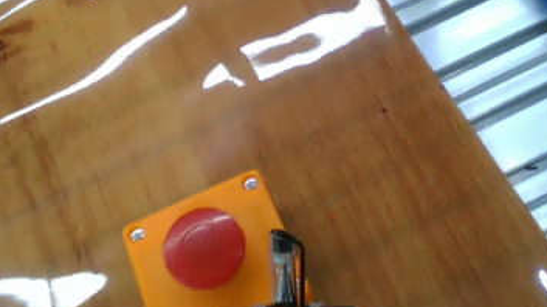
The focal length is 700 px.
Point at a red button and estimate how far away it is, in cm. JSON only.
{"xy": [205, 239], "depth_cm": 33.0}
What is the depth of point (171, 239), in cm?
33.2
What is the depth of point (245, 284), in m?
0.340
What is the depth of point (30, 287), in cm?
42.3
